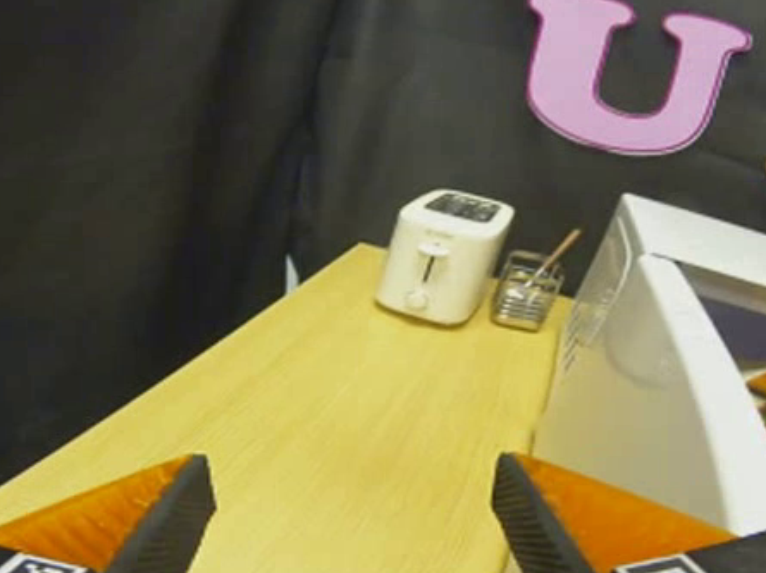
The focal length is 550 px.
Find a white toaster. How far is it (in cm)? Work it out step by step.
Position in the image: (453, 227)
Edges: (391, 238), (492, 271)
Size in pixels = √((492 − 391)² + (271 − 238)²) = 106 px
Actual size ≈ 13.0 cm
Distance = focal length × actual size / size in pixels = 550 × 13.0 / 106 = 67.5 cm
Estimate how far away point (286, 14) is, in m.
0.718
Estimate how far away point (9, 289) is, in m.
0.494
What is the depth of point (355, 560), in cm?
34.0
